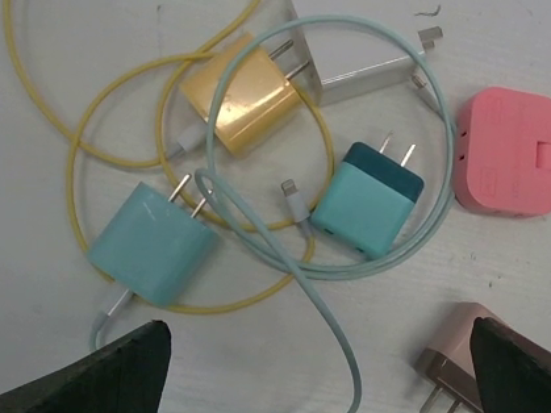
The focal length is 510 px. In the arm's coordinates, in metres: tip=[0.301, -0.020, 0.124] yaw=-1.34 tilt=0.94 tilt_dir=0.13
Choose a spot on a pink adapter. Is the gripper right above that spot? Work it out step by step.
Pink adapter: at (509, 153)
Spot straight below the gripper: (299, 311)
Error right in the image: about 0.106 m
Error up in the image: about 0.081 m
Image right, in the arm's axes = (cos(yaw), sin(yaw)) = (cos(-1.34), sin(-1.34)) = (0.229, -0.973)
Image up, in the arm's axes = (-sin(yaw), cos(yaw)) = (0.973, 0.229)
Move = error right * image right + error up * image up = 0.106 * (0.229, -0.973) + 0.081 * (0.973, 0.229) = (0.103, -0.085) m
New position = tip + move = (0.301, -0.020) + (0.103, -0.085) = (0.404, -0.105) m
Length of the move = sqrt(0.103^2 + (-0.085)^2) = 0.134 m
Lined up (within 0.02 m)? 0.134 >= 0.02, so no
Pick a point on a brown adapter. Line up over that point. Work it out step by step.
Brown adapter: at (445, 363)
Spot straight below the gripper: (299, 311)
Error right in the image: about 0.067 m
Error up in the image: about -0.024 m
Image right, in the arm's axes = (cos(yaw), sin(yaw)) = (cos(-1.34), sin(-1.34)) = (0.229, -0.973)
Image up, in the arm's axes = (-sin(yaw), cos(yaw)) = (0.973, 0.229)
Move = error right * image right + error up * image up = 0.067 * (0.229, -0.973) + (-0.024) * (0.973, 0.229) = (-0.008, -0.071) m
New position = tip + move = (0.301, -0.020) + (-0.008, -0.071) = (0.293, -0.091) m
Length of the move = sqrt((-0.008)^2 + (-0.071)^2) = 0.071 m
Already lined up (within 0.02 m)? 0.071 >= 0.02, so no
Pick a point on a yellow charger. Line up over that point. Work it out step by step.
Yellow charger: at (261, 97)
Spot straight below the gripper: (299, 311)
Error right in the image: about -0.020 m
Error up in the image: about 0.097 m
Image right, in the arm's axes = (cos(yaw), sin(yaw)) = (cos(-1.34), sin(-1.34)) = (0.229, -0.973)
Image up, in the arm's axes = (-sin(yaw), cos(yaw)) = (0.973, 0.229)
Move = error right * image right + error up * image up = -0.020 * (0.229, -0.973) + 0.097 * (0.973, 0.229) = (0.090, 0.042) m
New position = tip + move = (0.301, -0.020) + (0.090, 0.042) = (0.391, 0.022) m
Length of the move = sqrt(0.090^2 + 0.042^2) = 0.099 m
Already lined up (within 0.02 m)? 0.099 >= 0.02, so no
